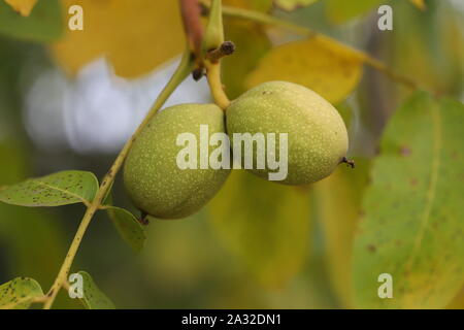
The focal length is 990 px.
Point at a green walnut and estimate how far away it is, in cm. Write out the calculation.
Location: (292, 123)
Endpoints: (231, 104), (344, 159)
Size in pixels = sqrt((344 - 231)**2 + (159 - 104)**2) = 126 px
Real size ~ 5.0 cm
Distance from the camera = focal length * real size / size in pixels = 990 * 5.0 / 126 = 39.3 cm
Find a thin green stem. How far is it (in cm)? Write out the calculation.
Location: (111, 177)
Endpoints: (43, 307), (188, 50)
Size in pixels = sqrt((188 - 43)**2 + (307 - 50)**2) = 295 px
Real size ~ 11.7 cm
Distance from the camera = focal length * real size / size in pixels = 990 * 11.7 / 295 = 39.3 cm
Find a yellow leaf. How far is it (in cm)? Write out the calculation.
Location: (312, 67)
Endpoints: (260, 64), (361, 69)
Size in pixels = sqrt((361 - 260)**2 + (69 - 64)**2) = 101 px
Real size ~ 5.0 cm
Distance from the camera = focal length * real size / size in pixels = 990 * 5.0 / 101 = 49.0 cm
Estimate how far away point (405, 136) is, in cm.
47.7
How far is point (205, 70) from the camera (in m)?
0.42
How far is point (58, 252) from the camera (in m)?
0.60
